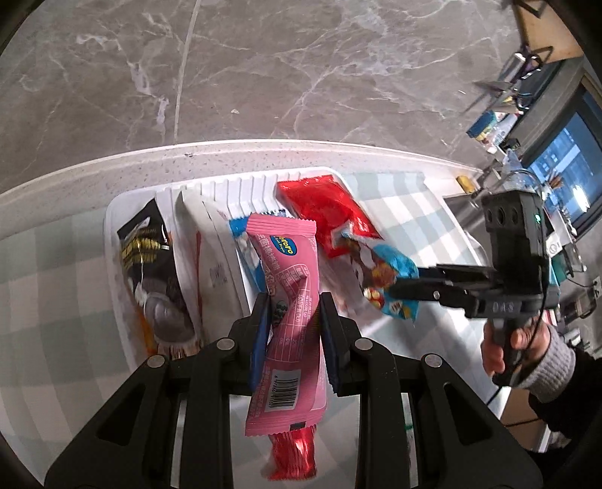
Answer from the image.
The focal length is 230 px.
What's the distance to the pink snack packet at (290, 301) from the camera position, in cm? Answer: about 11.6 centimeters
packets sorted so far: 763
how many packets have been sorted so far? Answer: 763 packets have been sorted so far.
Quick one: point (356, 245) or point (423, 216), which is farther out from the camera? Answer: point (423, 216)
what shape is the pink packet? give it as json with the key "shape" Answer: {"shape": "long rectangle"}
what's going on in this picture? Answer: a gripper holds a pink packet above a white tray of snack packets on a checked cloth, while a person's hand holds another gripper device on the right.
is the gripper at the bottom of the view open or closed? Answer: closed around a packet
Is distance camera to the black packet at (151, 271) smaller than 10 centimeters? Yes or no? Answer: no
